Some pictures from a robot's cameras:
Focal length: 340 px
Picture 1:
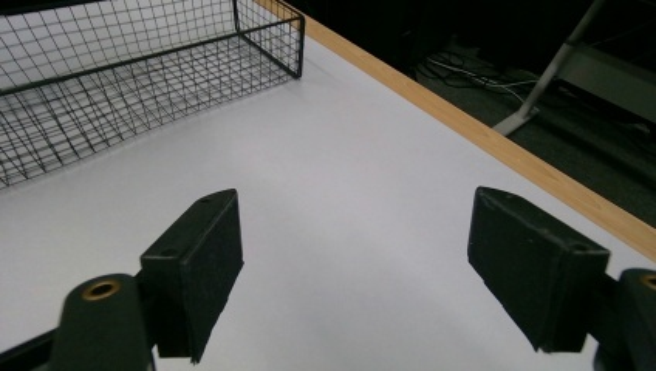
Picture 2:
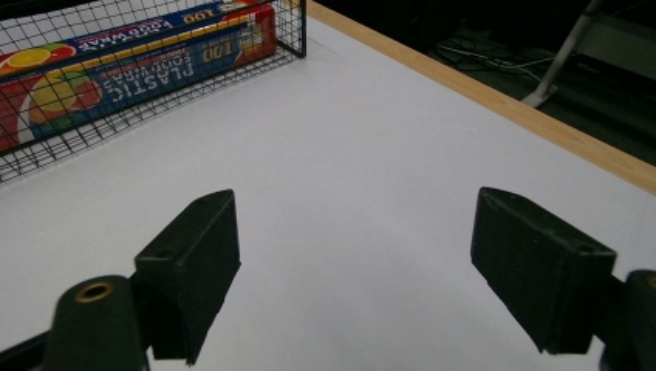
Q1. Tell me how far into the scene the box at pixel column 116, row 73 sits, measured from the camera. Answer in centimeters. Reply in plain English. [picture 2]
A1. Roughly 31.1 centimetres.

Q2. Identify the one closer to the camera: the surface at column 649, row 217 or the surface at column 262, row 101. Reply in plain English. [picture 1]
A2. That's the surface at column 262, row 101.

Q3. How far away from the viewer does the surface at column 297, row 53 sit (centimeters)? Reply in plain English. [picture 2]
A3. Depth: 41.6 centimetres.

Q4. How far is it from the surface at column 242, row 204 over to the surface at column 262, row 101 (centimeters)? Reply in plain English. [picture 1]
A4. Straight line: 14.9 centimetres.

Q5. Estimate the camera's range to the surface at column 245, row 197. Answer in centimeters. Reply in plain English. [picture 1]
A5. The surface at column 245, row 197 sits about 29.5 centimetres away.

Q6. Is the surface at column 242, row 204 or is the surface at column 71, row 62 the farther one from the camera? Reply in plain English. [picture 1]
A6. It's the surface at column 71, row 62.

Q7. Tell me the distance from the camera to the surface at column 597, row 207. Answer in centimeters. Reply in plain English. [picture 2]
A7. Its depth is about 28.1 centimetres.

